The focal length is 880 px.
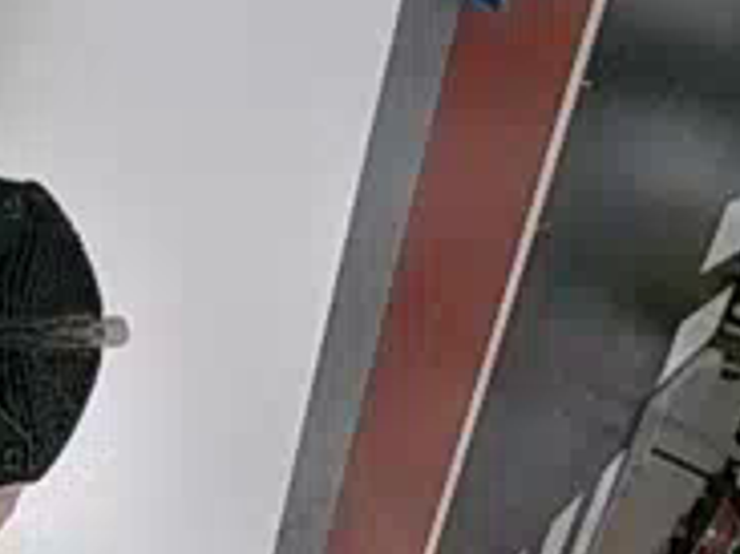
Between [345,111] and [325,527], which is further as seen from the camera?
[325,527]

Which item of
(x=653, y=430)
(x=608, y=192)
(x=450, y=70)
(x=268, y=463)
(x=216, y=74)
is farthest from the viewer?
(x=653, y=430)

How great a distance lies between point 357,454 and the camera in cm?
261.9

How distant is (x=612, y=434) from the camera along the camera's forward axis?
6060 mm

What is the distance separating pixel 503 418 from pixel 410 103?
197.9 cm

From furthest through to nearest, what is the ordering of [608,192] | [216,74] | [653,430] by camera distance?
[653,430] → [608,192] → [216,74]

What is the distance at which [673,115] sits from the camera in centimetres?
423.1

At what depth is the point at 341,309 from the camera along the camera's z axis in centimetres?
221.6

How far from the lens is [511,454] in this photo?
4067 millimetres

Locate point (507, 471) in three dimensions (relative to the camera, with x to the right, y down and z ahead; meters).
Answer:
(0.663, 0.934, 4.142)

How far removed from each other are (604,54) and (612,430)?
3.55 m

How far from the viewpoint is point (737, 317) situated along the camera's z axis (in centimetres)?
850.6

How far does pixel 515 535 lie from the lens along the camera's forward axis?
4730 mm

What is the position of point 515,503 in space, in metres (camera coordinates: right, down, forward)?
(0.757, 1.176, 4.458)

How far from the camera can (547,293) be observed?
362.5 cm

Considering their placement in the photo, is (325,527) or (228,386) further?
(325,527)

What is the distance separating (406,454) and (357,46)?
102.47 inches

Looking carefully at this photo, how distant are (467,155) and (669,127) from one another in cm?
211.3

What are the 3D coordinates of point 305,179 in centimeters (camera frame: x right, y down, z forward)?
(-3.3, -5.0, 46.5)

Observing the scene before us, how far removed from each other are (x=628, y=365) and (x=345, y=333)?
12.464 feet

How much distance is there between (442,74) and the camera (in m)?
2.21

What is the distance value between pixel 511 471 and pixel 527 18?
2.40 m
